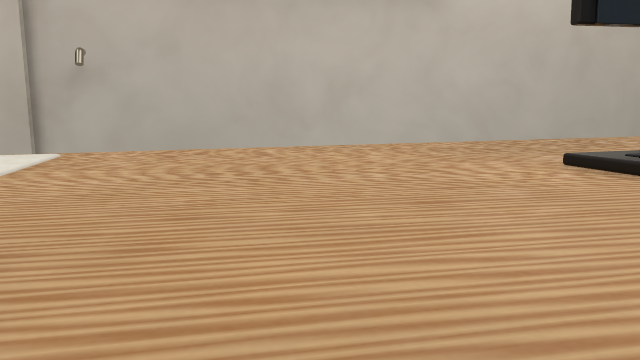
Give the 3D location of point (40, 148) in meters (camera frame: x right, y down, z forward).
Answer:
(-1.107, -0.125, 2.028)

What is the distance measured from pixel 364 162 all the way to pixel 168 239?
50.5 centimetres

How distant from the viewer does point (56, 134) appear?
6.675 ft

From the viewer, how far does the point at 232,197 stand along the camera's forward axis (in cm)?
50.1

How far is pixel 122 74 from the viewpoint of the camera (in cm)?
206.2

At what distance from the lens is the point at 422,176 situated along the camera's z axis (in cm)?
63.6

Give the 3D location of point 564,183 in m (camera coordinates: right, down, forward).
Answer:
(0.269, 0.004, 0.564)

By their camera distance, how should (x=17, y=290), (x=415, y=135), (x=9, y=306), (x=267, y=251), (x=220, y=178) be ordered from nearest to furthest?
(x=9, y=306)
(x=17, y=290)
(x=267, y=251)
(x=220, y=178)
(x=415, y=135)

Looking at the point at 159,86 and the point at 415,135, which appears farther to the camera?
the point at 415,135

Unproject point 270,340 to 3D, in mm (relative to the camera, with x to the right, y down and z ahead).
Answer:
(-18, 59, 189)

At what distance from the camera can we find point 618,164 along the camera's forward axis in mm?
639

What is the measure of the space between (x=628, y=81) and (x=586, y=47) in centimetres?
31.0

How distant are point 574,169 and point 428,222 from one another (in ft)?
1.329

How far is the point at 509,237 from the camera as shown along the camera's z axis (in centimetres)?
33.4

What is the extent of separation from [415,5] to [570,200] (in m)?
2.021

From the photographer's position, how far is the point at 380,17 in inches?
89.57

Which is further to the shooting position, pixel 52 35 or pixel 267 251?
pixel 52 35

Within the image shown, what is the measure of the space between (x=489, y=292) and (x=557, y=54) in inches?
102.34

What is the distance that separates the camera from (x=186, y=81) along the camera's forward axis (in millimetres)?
2122

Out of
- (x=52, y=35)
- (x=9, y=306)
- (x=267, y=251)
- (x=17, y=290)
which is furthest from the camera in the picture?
(x=52, y=35)

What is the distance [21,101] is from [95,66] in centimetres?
30.0

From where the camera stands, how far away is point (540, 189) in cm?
52.5

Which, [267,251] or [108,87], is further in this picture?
[108,87]
